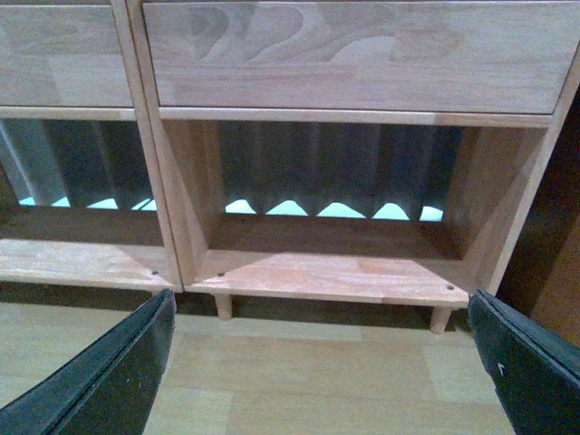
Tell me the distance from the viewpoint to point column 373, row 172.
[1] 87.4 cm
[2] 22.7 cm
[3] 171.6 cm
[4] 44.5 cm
1
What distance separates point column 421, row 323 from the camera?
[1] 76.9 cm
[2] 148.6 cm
1
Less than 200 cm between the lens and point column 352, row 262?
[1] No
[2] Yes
2
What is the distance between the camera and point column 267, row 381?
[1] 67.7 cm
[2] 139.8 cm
1
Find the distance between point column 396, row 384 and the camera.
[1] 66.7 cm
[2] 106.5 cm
1
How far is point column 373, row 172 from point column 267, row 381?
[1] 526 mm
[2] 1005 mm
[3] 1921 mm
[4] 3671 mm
1
